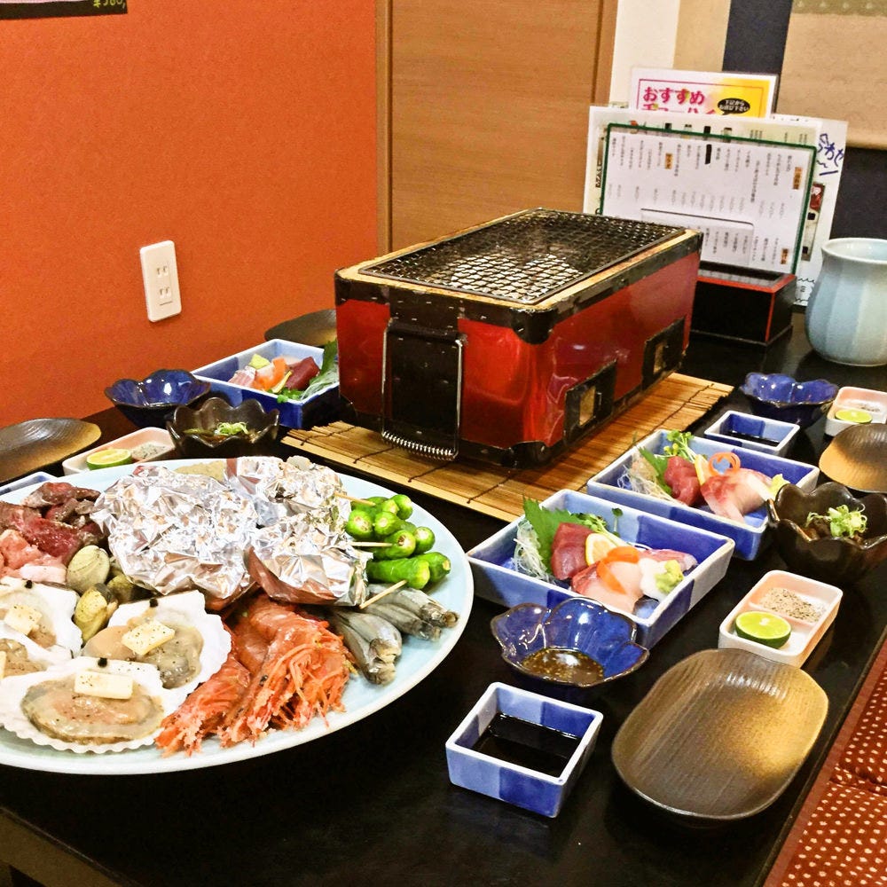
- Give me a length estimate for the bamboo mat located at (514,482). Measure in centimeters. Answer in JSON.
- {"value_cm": 40.6}
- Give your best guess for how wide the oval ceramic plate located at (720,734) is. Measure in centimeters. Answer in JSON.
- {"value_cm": 11.2}
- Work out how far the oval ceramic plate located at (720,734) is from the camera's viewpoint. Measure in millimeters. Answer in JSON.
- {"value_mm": 974}
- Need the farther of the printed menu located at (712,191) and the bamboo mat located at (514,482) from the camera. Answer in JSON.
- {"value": "printed menu"}
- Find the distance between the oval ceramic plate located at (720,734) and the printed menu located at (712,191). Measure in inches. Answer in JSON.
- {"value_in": 32.3}
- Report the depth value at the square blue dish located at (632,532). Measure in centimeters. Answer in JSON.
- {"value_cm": 116.8}
